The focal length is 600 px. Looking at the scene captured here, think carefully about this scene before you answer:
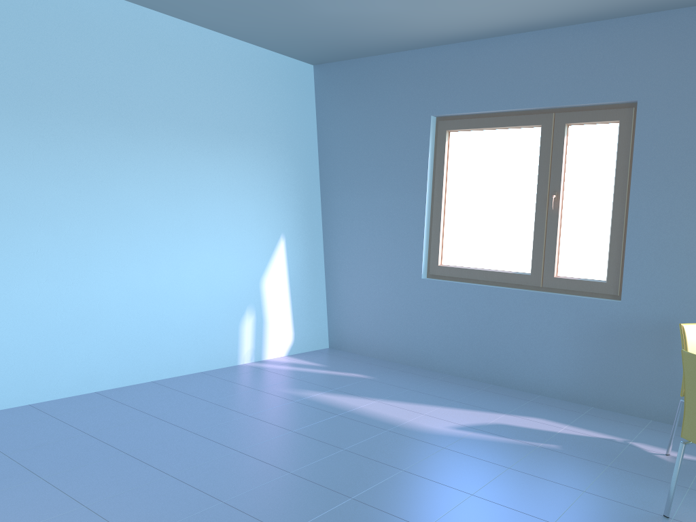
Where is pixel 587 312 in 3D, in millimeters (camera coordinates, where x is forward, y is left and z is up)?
(3966, -1576, -342)

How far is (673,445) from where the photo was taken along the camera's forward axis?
3317mm

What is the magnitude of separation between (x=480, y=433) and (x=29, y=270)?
269 centimetres

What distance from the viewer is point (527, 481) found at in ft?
9.04

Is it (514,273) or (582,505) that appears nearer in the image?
(582,505)

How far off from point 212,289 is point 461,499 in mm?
2475

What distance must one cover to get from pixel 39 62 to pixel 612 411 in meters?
4.09

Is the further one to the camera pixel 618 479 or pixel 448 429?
pixel 448 429

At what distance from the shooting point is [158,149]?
13.4 feet

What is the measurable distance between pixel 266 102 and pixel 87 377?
8.25ft

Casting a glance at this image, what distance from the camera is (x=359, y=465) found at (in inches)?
112

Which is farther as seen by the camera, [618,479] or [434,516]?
[618,479]

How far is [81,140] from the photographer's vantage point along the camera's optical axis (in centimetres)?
365

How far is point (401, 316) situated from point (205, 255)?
1624mm

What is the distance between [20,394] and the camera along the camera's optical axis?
3425 mm

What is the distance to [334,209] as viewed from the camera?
527 cm

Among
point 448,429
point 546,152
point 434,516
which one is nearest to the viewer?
point 434,516

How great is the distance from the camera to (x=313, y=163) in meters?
5.32

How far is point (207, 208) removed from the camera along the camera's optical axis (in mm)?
4375

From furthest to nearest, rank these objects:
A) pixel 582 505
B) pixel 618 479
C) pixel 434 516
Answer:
pixel 618 479 > pixel 582 505 > pixel 434 516

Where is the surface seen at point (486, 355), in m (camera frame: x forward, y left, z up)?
(4.42, -1.01, -0.69)

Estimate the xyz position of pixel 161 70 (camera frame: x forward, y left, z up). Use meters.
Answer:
(4.12, 1.28, 1.30)

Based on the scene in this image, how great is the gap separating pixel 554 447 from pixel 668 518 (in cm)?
76
